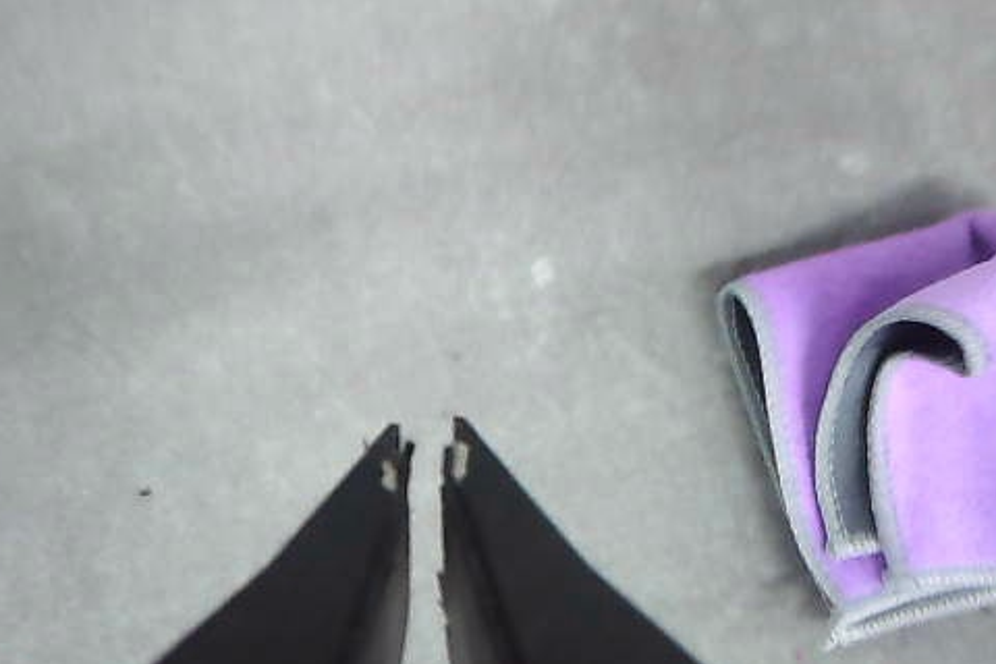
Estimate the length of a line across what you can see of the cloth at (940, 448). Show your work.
Physical size ≈ 12.8 cm
Edges: (885, 240), (982, 605)
Size in pixels = √((982 − 885)² + (605 − 240)²) = 378 px
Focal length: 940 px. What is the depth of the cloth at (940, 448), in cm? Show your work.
Depth = focal length × physical size ÷ size in pixels = 940 × 12.8 ÷ 378 = 31.8 cm
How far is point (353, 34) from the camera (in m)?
0.35
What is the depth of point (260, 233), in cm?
33.3
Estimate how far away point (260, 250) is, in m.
0.33
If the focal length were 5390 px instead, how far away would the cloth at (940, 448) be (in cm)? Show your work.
Depth = focal length × physical size ÷ size in pixels = 5390 × 12.8 ÷ 378 = 182.5 cm
